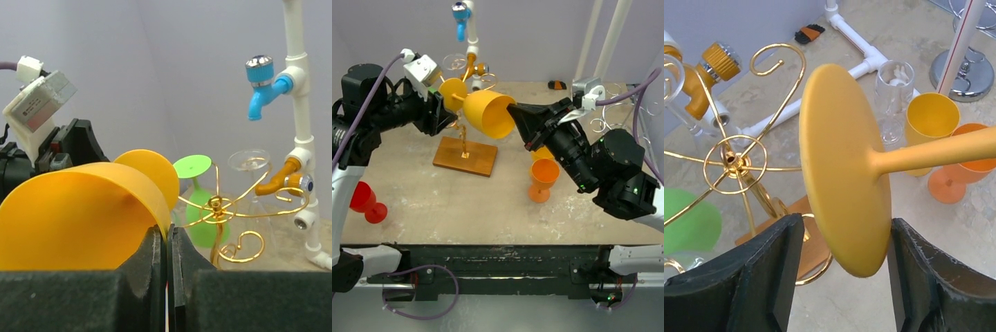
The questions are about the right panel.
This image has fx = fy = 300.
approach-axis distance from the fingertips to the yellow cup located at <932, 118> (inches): 13
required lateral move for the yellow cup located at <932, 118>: right
